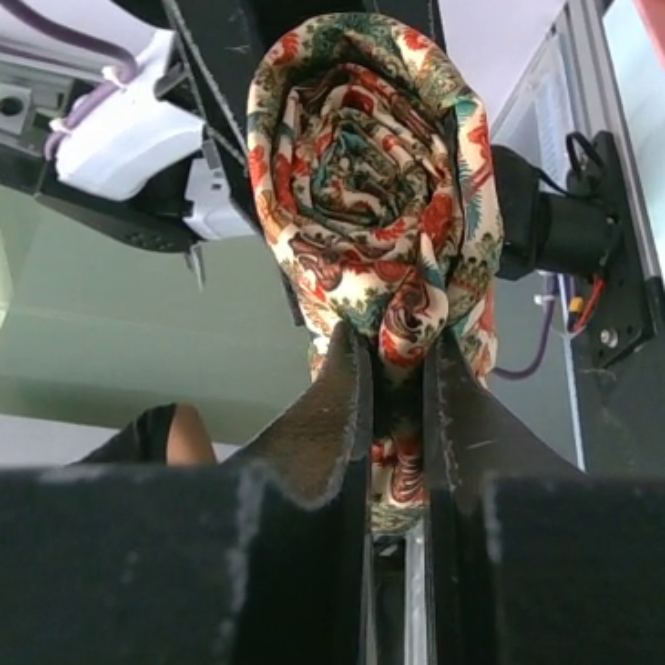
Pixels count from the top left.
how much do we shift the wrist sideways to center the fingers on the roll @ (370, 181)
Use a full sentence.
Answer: Compared with the fingertips, the roll @ (370, 181) sits off to the side by 0.3 in left.
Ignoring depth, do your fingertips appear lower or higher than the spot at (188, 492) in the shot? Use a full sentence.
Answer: The fingertips are higher in the shot.
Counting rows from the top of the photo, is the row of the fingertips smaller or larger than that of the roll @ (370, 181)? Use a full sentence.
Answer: The row number is larger for the fingertips.
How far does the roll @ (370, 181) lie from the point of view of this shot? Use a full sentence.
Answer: Relative to the camera, the roll @ (370, 181) sits at a depth of 5.6 in.
